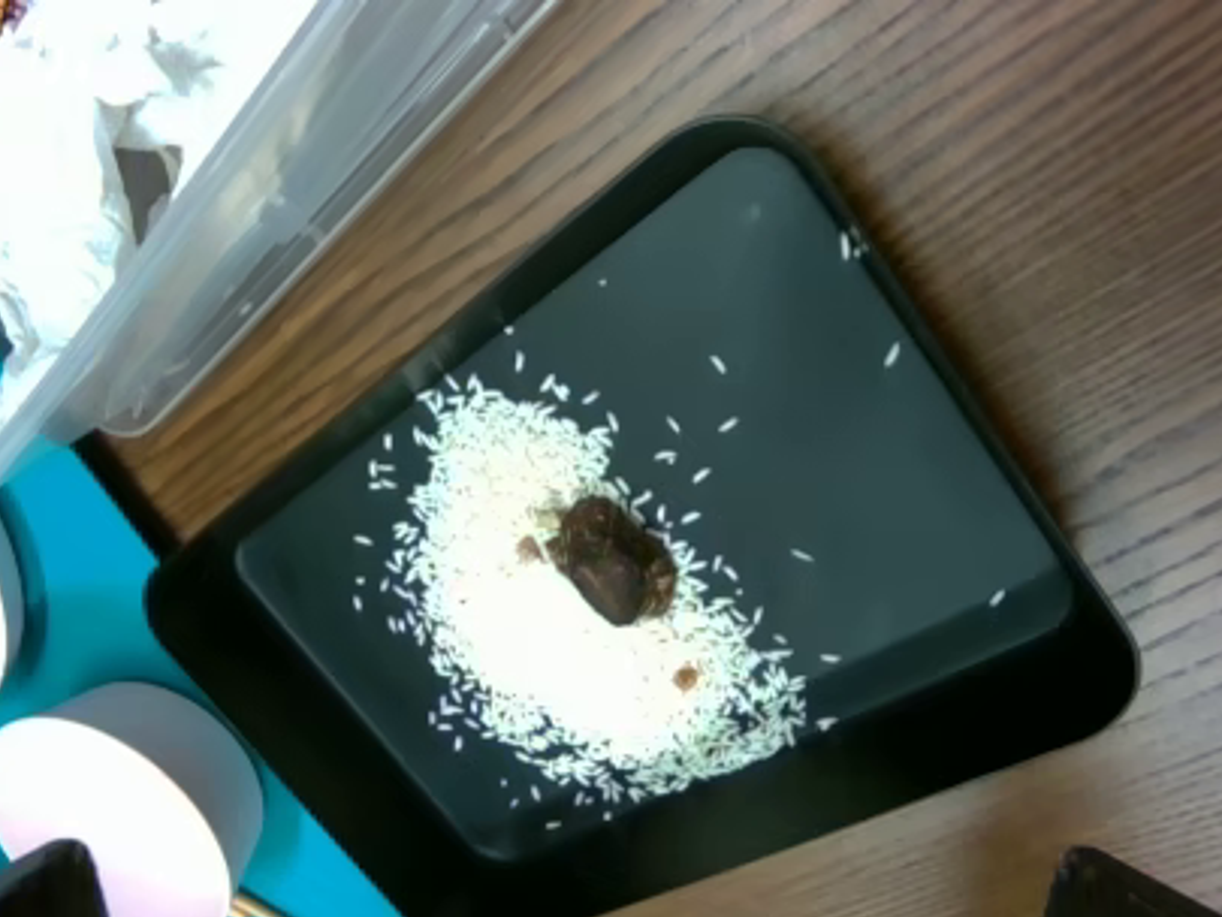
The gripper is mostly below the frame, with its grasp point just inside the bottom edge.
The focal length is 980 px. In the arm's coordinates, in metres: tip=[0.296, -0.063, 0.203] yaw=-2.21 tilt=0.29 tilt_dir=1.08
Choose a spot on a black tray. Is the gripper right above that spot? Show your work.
Black tray: at (707, 266)
Where the gripper would land: (787, 341)
Gap right in the image ≈ -0.024 m
Gap up in the image ≈ 0.019 m
Image right, in the arm's axes = (cos(yaw), sin(yaw)) = (cos(-2.21), sin(-2.21)) = (-0.597, -0.803)
Image up, in the arm's axes = (-sin(yaw), cos(yaw)) = (0.803, -0.597)
Move = gap right × image right + gap up × image up = -0.024 × (-0.597, -0.803) + 0.019 × (0.803, -0.597) = (0.030, 0.008) m
New position = tip + move = (0.296, -0.063) + (0.030, 0.008) = (0.326, -0.055) m
Distance to move = √(0.030² + 0.008²) = 0.031 m
Lined up (within 0.02 m)? 0.031 ≥ 0.02, so no
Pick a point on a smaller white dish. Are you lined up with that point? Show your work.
Smaller white dish: at (116, 773)
Where the gripper would land: (787, 341)
Gap right in the image ≈ -0.232 m
Gap up in the image ≈ -0.176 m
Image right, in the arm's axes = (cos(yaw), sin(yaw)) = (cos(-2.21), sin(-2.21)) = (-0.597, -0.803)
Image up, in the arm's axes = (-sin(yaw), cos(yaw)) = (0.803, -0.597)
Move = gap right × image right + gap up × image up = -0.232 × (-0.597, -0.803) + (-0.176) × (0.803, -0.597) = (-0.003, 0.291) m
New position = tip + move = (0.296, -0.063) + (-0.003, 0.291) = (0.293, 0.228) m
Distance to move = √((-0.003)² + 0.291²) = 0.291 m
Lined up (within 0.02 m)? 0.291 ≥ 0.02, so no
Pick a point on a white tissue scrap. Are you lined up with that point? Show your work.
White tissue scrap: at (116, 73)
Where the gripper would land: (787, 341)
Gap right in the image ≈ -0.179 m
Gap up in the image ≈ 0.068 m
Image right, in the arm's axes = (cos(yaw), sin(yaw)) = (cos(-2.21), sin(-2.21)) = (-0.597, -0.803)
Image up, in the arm's axes = (-sin(yaw), cos(yaw)) = (0.803, -0.597)
Move = gap right × image right + gap up × image up = -0.179 × (-0.597, -0.803) + 0.068 × (0.803, -0.597) = (0.161, 0.103) m
New position = tip + move = (0.296, -0.063) + (0.161, 0.103) = (0.457, 0.040) m
Distance to move = √(0.161² + 0.103²) = 0.191 m
Lined up (within 0.02 m)? 0.191 ≥ 0.02, so no
